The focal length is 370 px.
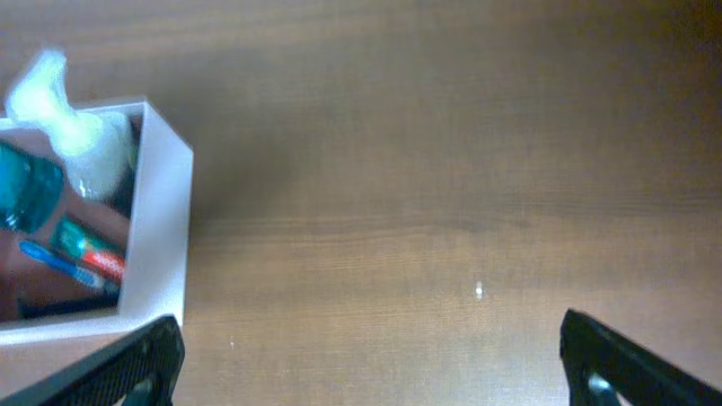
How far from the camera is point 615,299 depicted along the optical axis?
1.106 feet

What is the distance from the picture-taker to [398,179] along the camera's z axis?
393 millimetres

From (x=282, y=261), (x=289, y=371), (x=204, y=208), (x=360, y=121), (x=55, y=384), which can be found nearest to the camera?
(x=55, y=384)

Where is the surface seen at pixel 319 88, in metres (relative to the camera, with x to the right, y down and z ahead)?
(-0.046, -0.138, 0.445)

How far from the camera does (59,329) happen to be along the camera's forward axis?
0.887ft

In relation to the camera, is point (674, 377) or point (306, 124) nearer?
point (674, 377)

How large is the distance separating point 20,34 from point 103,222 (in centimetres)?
34.2

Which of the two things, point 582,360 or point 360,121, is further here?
point 360,121

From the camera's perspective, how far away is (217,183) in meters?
0.403

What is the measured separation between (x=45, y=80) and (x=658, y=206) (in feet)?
1.773

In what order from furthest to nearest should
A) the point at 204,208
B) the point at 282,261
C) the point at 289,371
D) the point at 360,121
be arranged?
the point at 360,121
the point at 204,208
the point at 282,261
the point at 289,371

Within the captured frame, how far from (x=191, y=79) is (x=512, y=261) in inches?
17.02

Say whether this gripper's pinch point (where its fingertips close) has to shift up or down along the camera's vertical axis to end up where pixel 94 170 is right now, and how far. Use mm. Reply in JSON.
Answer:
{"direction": "up", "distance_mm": 59}

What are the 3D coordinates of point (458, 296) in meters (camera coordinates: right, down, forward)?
(0.095, 0.089, 0.345)

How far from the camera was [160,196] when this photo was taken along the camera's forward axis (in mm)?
333

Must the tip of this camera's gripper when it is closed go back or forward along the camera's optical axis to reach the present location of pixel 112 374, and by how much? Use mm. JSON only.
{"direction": "back", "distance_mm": 30}

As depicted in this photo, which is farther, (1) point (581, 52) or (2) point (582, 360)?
(1) point (581, 52)

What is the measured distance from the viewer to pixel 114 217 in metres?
0.391

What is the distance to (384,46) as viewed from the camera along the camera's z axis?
46.6 cm

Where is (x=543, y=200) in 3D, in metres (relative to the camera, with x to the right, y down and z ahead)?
(0.192, -0.002, 0.377)

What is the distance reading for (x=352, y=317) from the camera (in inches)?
13.47

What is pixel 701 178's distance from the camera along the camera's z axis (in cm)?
37.7

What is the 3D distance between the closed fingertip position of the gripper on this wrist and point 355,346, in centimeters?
25.7

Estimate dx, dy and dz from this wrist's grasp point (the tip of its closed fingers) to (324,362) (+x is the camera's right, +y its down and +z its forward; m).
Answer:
(-0.030, 0.110, 0.234)

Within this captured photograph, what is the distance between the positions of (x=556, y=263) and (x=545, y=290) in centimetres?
3.0

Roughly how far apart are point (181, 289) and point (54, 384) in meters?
0.313

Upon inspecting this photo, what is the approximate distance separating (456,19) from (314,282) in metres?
0.381
